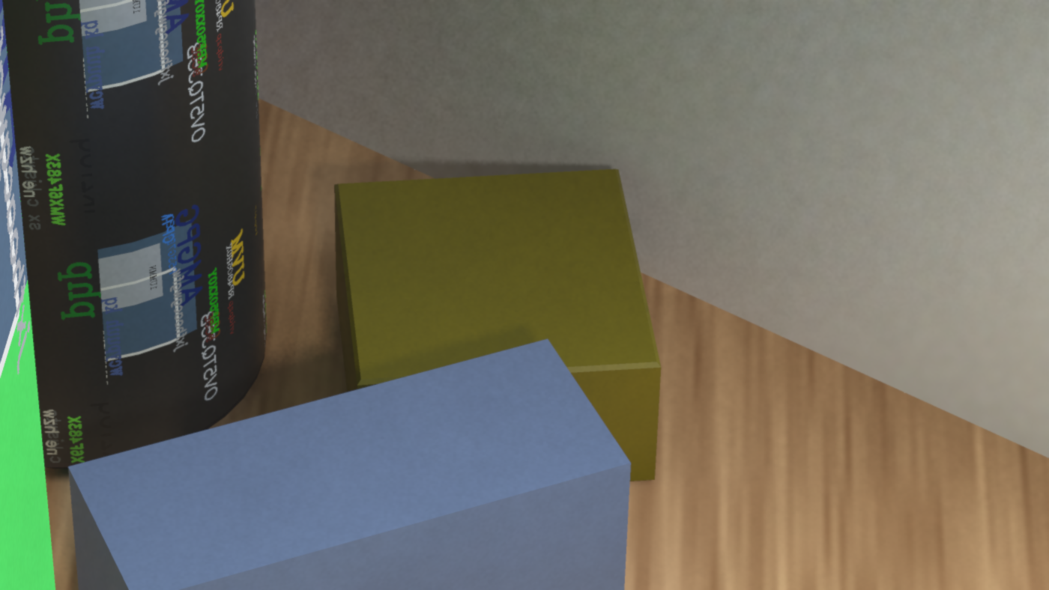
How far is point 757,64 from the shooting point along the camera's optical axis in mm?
624

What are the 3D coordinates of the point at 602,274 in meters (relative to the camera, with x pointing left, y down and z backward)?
(-0.014, -0.004, -0.627)

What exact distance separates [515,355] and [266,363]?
0.255 feet

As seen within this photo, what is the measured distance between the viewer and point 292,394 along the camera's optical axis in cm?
64.2

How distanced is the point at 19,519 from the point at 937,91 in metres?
0.23

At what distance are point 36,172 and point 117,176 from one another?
0.01 m

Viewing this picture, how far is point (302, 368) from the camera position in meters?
0.65

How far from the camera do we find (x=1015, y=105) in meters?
0.59

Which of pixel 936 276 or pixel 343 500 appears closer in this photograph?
pixel 343 500

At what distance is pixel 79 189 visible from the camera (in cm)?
58.2

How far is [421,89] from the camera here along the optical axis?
2.231ft

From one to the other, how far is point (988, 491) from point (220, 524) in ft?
0.48

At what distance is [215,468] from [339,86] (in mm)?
148

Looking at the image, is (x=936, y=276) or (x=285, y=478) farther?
(x=936, y=276)

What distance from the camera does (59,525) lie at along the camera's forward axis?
24.20 inches

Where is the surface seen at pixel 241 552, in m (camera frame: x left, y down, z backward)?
(0.043, 0.039, -0.548)

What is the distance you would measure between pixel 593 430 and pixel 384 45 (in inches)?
5.26

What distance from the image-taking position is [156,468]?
0.56m

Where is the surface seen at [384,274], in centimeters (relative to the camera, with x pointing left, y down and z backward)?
(2.4, -0.4, -62.6)

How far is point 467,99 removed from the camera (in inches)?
26.53
